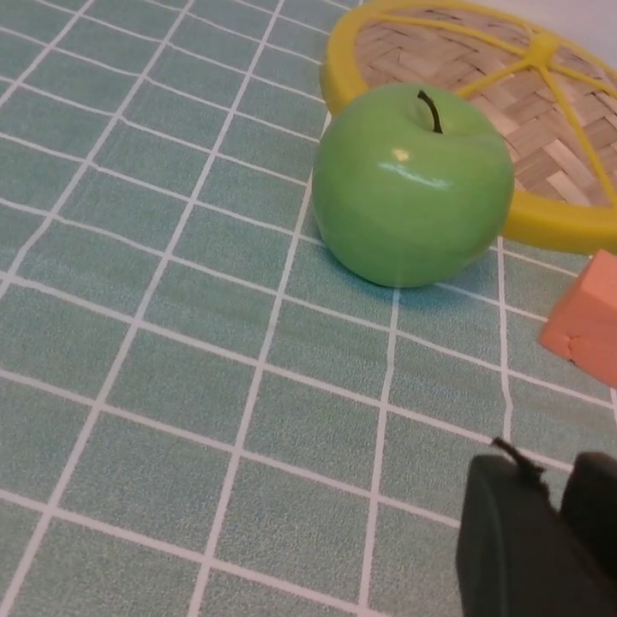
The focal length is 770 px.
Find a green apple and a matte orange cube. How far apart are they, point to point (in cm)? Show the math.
Green apple: pixel (412, 176), depth: about 28.4 cm
Matte orange cube: pixel (606, 324), depth: about 30.8 cm
Offset in the image plane: about 9.8 cm
Depth offset = 30.8 - 28.4 = 2.4 cm
Distance = sqrt(offset in the image plane^2 + depth offset^2) = sqrt(9.8^2 + 2.4^2) = 10.1 cm
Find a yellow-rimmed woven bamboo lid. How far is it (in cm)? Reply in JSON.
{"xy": [599, 148], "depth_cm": 40.5}
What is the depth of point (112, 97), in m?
0.37
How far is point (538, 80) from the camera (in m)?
0.42
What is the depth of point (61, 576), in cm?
21.4
